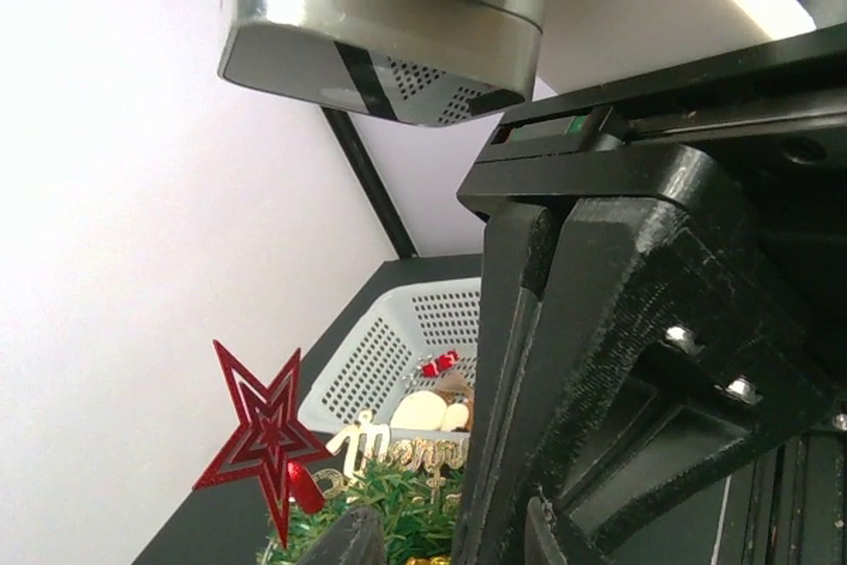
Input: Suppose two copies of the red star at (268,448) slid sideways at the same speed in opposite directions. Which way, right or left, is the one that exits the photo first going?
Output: left
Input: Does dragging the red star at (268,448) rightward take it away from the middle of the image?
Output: no
